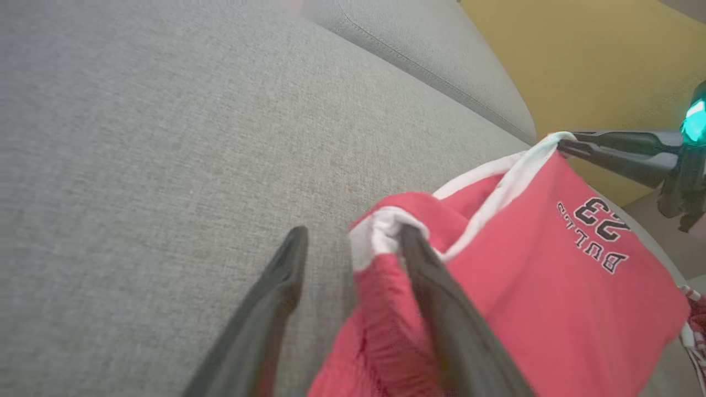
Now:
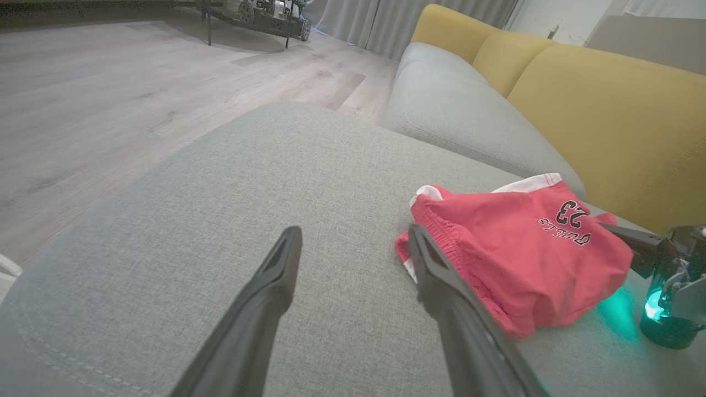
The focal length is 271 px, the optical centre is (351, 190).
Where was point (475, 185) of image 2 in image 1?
[452, 146]
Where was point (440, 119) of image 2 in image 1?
[391, 17]
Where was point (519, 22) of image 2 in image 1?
out of view
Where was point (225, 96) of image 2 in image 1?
out of view
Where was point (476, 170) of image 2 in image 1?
[449, 113]
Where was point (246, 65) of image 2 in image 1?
out of view
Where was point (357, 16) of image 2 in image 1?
out of view
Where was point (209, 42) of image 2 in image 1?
out of view
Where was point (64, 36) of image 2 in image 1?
out of view
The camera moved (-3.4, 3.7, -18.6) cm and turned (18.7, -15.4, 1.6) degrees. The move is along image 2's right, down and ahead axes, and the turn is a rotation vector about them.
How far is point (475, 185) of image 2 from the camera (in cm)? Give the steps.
In image 1: (452, 146)
Lens distortion: small
Corrected for the turn = (452, 146) rotated by (-18.7, 15.4, -1.6) degrees = (547, 232)
Disparity in x = 547 − 475 = 72 px
Pixels from centre = 547 − 351 = 196 px
Depth = (focal length × move right − pixels from centre × move ahead) ÷ disparity = (271 × (-3.4) − 196 × (-18.6)) ÷ 72 = (-921.4 − (-3645.6)) ÷ 72 = 2724.2 ÷ 72 = 37.8 cm
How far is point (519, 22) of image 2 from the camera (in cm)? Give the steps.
In image 1: out of view, so can't triangulate
Depth by eye ≈ 230.7 cm
